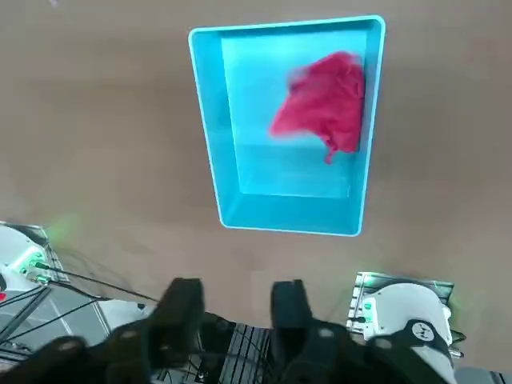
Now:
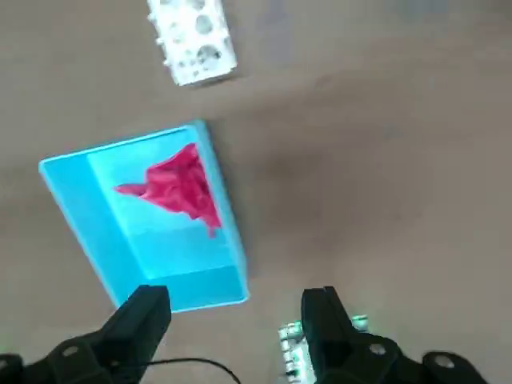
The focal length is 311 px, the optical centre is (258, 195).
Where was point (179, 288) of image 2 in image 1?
[276, 209]
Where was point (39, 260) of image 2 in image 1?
[139, 149]
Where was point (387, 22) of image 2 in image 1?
out of view
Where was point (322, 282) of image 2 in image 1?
[425, 239]
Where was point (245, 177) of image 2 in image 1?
[391, 103]
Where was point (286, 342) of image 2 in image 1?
[357, 289]
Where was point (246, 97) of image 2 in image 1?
[436, 1]
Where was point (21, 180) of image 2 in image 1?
[143, 57]
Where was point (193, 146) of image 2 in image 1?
[348, 52]
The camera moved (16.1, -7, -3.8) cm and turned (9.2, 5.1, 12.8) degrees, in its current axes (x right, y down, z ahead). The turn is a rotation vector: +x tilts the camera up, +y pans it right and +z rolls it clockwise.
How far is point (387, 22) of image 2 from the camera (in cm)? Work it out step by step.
Same point in image 1: out of view, so can't triangulate
Depth by eye ≈ 44.9 cm
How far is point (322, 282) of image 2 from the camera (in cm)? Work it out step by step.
Same point in image 1: (425, 239)
Lens distortion: small
Corrected for the turn = (425, 239) rotated by (-9.2, -5.1, -12.8) degrees = (406, 253)
Parallax in x = 406 - 322 = 84 px
Pixels from centre = 406 - 258 = 148 px
Depth = (focal length × move right - pixels from centre × move ahead) / parallax = (311 × 16.1 - 148 × (-3.8)) / 84 = (5007.1 - (-562.4)) / 84 = 5569.5 / 84 = 66.3 cm
